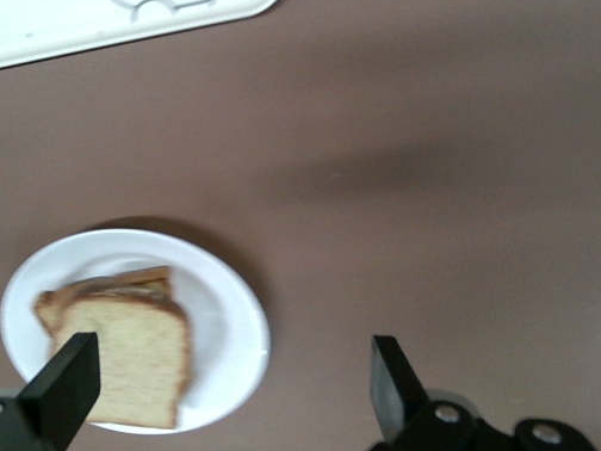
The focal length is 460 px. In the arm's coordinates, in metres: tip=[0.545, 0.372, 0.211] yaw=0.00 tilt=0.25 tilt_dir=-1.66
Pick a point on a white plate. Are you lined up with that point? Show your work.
White plate: pixel (231, 334)
Going straight down, the gripper lands at: (259, 155)
Offset right in the picture ≈ -0.026 m
Offset up in the picture ≈ -0.163 m
Picture right, in the arm's axes = (cos(yaw), sin(yaw)) = (cos(0.00), sin(0.00)) = (1.000, 0.000)
Picture up, in the arm's axes = (-sin(yaw), cos(yaw)) = (0.000, 1.000)
Move = offset right · picture right + offset up · picture up = -0.026 · (1.000, 0.000) + (-0.163) · (0.000, 1.000) = (-0.026, -0.163) m
New position = tip + move = (0.545, 0.372) + (-0.026, -0.163) = (0.519, 0.209) m
Distance to move = √((-0.026)² + (-0.163)²) = 0.165 m
Lined up (within 0.02 m)? 0.165 ≥ 0.02, so no
